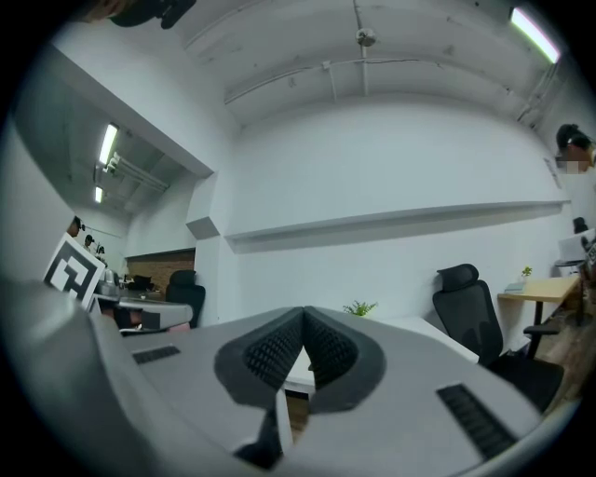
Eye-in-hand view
(1) Estimate how far from the lens the plant located at x=360, y=308 is.
Solution: Somewhere near 0.82 m.
(2) Work out how far point x=269, y=129 is from the plant located at x=360, y=308.
Solution: Approximately 2.13 m.
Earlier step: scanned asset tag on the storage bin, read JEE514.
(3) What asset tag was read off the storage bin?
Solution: The storage bin's asset tag read JEE514.
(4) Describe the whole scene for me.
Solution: Fisheye wrist view of an office with white walls and a white ceiling with exposed conduit and tube lights. Dark gripper fingers are in the lower center, with a black mesh office chair and a light wood desk to the right. On the left, an opening leads to another work area with a chair and desks, and a black-and-white square marker is in the foreground.
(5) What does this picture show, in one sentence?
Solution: A fisheye view past a gripper's dark fingers into a white-walled office with desks, black office chairs and some green plants.
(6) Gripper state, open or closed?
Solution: Looks closed or nearly closed at the tips.
(7) Which is the closer of the two, point x=200, y=200 or point x=365, y=248?
Solution: Point x=365, y=248.
